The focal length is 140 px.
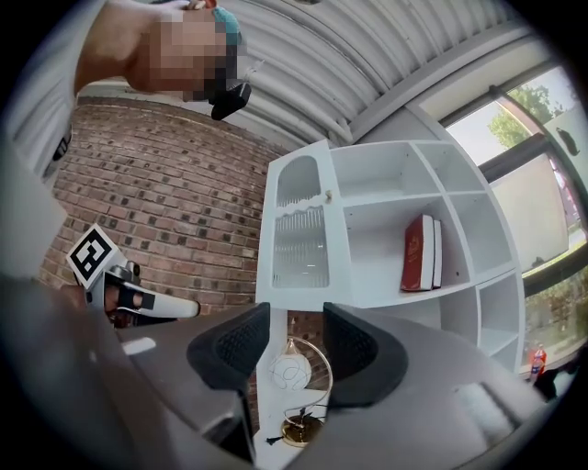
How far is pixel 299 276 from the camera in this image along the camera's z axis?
1.320 feet

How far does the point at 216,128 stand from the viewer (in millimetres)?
850

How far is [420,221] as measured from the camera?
1.363 ft

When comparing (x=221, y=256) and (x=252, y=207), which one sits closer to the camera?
(x=221, y=256)

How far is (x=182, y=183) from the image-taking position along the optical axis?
1.997 feet

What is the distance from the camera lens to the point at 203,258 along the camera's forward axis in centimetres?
57.3

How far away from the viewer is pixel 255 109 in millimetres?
862

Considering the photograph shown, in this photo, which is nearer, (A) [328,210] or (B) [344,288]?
(B) [344,288]

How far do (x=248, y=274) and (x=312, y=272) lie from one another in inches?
16.26

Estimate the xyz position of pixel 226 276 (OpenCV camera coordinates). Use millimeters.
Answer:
(-324, 207, 606)

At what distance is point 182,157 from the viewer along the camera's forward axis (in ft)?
2.100

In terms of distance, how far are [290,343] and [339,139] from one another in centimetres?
163.0

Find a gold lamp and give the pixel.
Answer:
[291,370]

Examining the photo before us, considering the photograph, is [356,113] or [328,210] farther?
[356,113]

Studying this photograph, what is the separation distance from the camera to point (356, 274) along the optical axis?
0.589 meters

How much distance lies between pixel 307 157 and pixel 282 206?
0.258m

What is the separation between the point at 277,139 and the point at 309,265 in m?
1.243

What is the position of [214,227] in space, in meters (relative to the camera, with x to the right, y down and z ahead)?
(-0.406, -0.031, 0.648)
